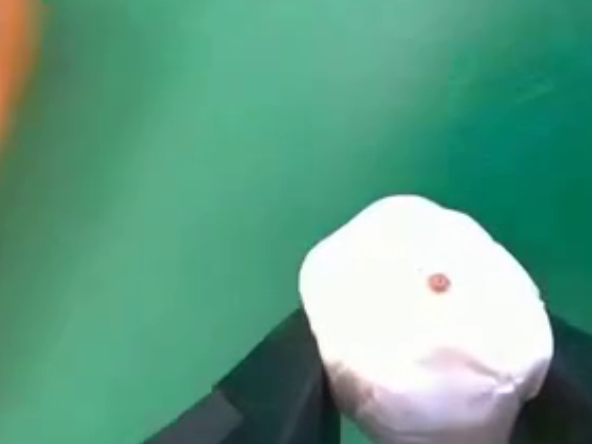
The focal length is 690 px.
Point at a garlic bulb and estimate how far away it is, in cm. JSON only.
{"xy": [426, 354], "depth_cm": 8.3}
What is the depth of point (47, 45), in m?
0.150
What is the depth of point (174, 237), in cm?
15.4
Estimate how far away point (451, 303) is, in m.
0.085
